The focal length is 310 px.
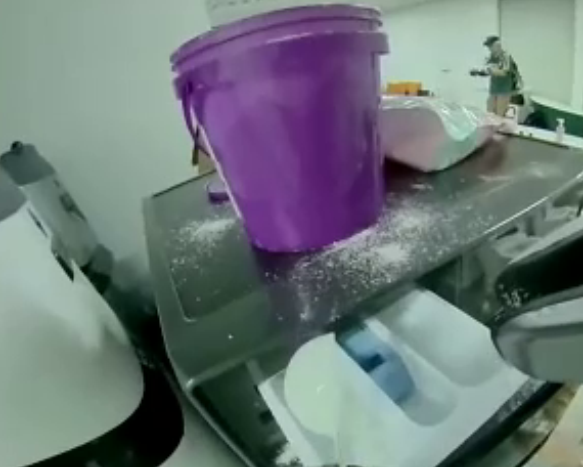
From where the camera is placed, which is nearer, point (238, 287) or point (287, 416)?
point (287, 416)

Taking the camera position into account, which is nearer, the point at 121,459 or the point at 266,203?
the point at 266,203

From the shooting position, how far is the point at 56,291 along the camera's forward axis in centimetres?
34.2

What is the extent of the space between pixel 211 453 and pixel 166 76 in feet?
5.196

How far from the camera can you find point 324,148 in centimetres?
21.8

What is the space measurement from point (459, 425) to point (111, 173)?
1647 mm

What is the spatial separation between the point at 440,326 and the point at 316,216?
128mm

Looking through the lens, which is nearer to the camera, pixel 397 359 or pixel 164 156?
pixel 397 359

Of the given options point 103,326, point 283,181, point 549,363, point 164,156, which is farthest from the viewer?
point 164,156

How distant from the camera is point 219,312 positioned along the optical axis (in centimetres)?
20.9

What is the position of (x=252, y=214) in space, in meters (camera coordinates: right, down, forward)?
(-0.031, -0.016, 0.257)

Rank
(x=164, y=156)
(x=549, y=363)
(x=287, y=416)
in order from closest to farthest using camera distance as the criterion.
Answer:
1. (x=549, y=363)
2. (x=287, y=416)
3. (x=164, y=156)

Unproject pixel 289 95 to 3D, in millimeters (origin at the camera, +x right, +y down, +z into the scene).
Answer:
(-3, -87, 196)

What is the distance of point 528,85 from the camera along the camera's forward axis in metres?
4.142

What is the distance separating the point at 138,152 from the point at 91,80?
1.265 feet

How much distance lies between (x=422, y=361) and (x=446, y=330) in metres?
0.033

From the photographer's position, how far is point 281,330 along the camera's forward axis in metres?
0.176

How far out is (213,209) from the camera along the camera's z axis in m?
0.419

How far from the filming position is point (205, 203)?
0.458 meters

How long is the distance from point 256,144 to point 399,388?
196 mm

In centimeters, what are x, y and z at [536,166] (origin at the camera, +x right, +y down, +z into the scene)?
(29.8, -10.0, 32.5)

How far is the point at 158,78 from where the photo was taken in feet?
4.739

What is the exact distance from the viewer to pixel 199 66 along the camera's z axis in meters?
0.197
